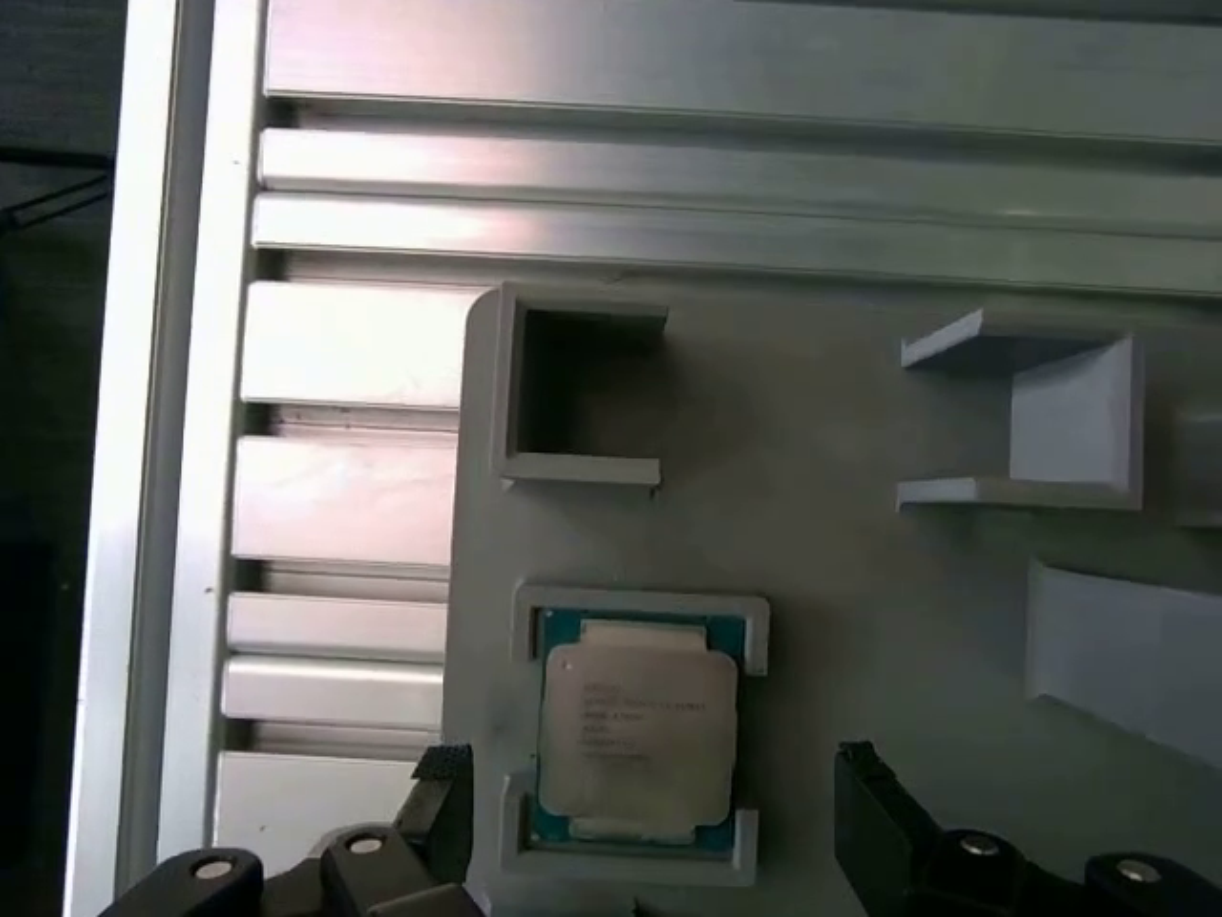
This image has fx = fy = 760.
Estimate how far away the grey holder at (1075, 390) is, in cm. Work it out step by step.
True size ~ 3.6 cm
Edge pixels: (1020, 504), (1022, 321)
Size in pixels = sqrt((1022 - 1020)**2 + (504 - 321)**2) = 183 px
Depth = focal length * true size / size in pixels = 760 * 3.6 / 183 = 15.0 cm
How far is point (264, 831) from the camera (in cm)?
18.9
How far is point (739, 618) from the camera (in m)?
0.172
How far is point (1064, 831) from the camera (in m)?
0.182
